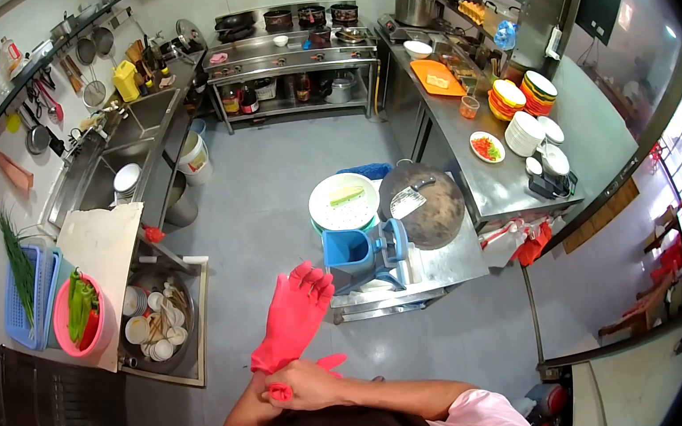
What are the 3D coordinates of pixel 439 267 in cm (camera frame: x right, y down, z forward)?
(36.1, 19.4, 92.8)

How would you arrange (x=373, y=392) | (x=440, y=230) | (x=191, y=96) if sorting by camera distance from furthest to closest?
(x=191, y=96)
(x=440, y=230)
(x=373, y=392)

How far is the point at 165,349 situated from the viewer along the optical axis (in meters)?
1.212

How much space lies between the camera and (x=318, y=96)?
7.186 ft

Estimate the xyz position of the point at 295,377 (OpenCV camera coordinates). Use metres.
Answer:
(-0.059, 0.244, 0.345)

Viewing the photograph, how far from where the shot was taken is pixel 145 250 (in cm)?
172.5

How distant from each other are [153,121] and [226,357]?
238.0 cm

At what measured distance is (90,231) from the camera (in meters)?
0.893

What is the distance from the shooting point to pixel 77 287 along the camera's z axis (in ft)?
1.970

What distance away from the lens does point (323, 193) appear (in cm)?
92.1

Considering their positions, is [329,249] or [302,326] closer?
[302,326]

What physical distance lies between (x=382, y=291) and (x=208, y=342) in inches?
46.40

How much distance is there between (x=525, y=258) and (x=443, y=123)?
82.9 cm

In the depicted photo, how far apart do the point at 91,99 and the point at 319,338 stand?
222.2cm

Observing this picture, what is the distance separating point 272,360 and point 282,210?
1.469 metres

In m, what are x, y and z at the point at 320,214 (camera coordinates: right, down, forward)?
(-0.067, 0.007, 0.915)

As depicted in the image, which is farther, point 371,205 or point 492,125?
point 492,125

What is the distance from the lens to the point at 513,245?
115.1 cm

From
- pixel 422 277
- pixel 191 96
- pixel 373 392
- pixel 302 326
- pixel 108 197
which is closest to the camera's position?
pixel 373 392

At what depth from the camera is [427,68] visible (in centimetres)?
147.3

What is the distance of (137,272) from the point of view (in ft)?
4.787

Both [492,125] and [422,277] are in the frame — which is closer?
[422,277]

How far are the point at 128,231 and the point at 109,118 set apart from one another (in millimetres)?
1242
